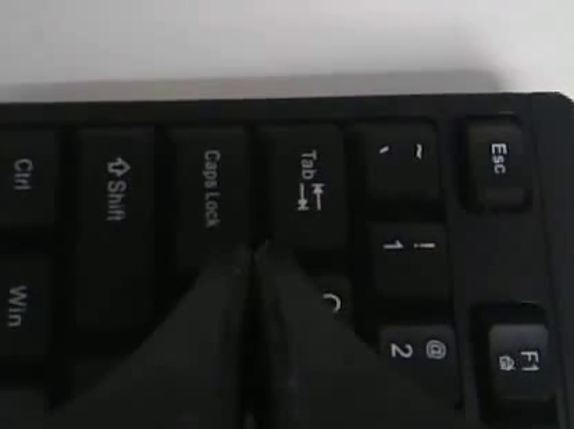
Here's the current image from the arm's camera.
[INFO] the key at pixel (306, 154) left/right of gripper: right
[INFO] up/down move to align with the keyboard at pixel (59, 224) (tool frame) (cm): up: 1.1
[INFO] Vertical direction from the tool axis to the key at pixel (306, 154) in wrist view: up
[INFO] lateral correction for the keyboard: left
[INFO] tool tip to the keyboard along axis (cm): 2.0
